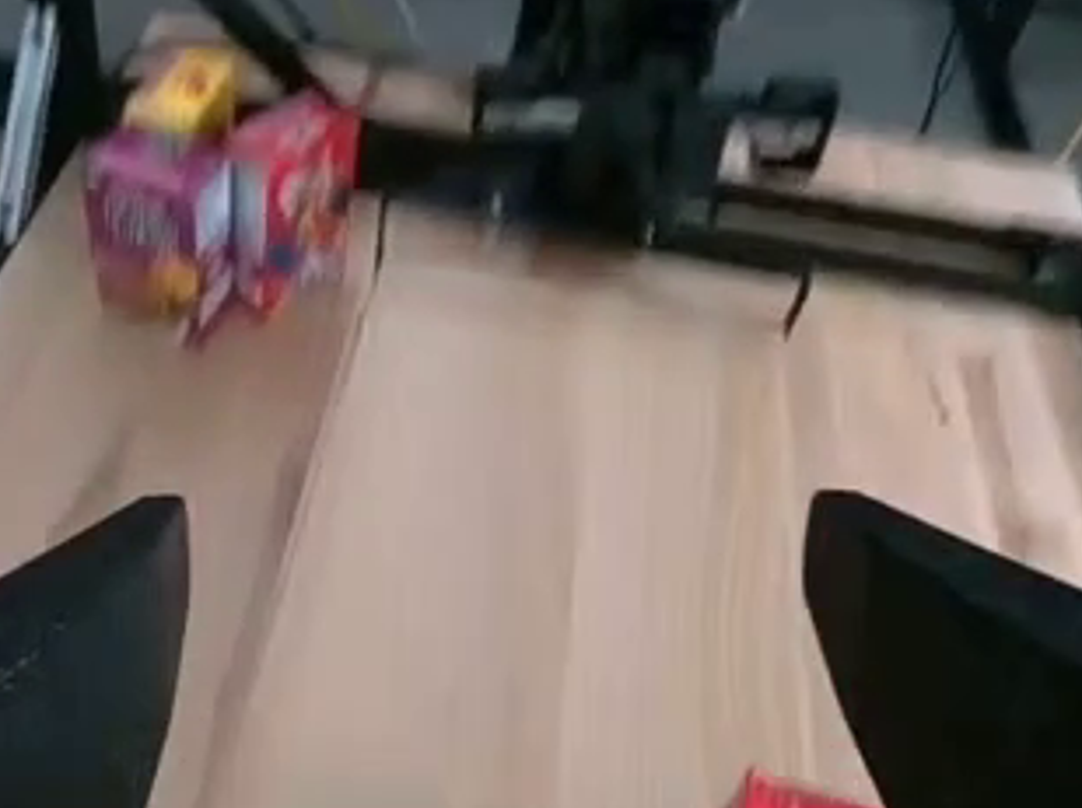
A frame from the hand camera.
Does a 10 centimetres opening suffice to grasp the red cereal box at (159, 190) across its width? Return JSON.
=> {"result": true}
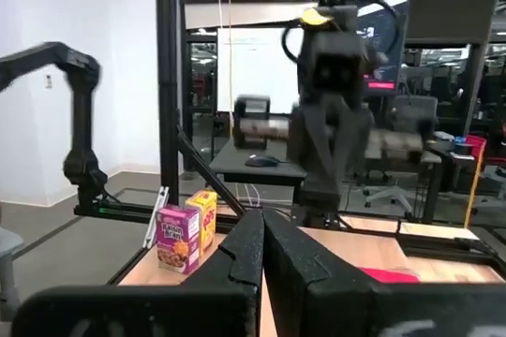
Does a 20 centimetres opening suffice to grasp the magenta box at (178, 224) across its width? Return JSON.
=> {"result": true}
